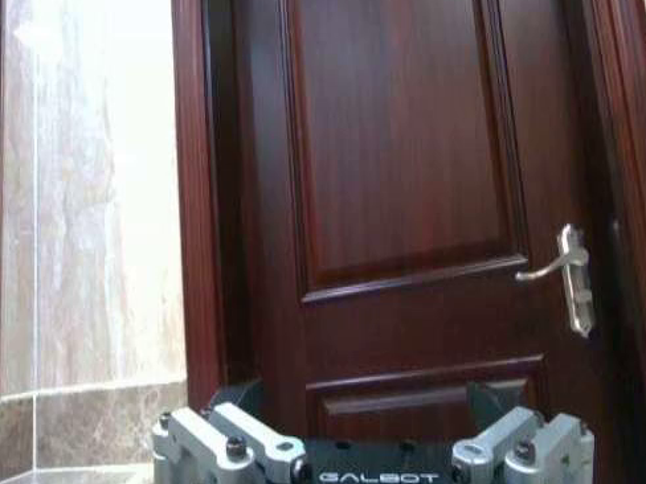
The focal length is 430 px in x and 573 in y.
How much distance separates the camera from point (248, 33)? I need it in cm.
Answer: 99.1
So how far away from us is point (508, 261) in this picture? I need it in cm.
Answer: 76.7
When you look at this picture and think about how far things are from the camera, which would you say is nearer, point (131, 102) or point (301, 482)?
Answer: point (301, 482)
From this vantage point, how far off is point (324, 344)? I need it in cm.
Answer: 86.3
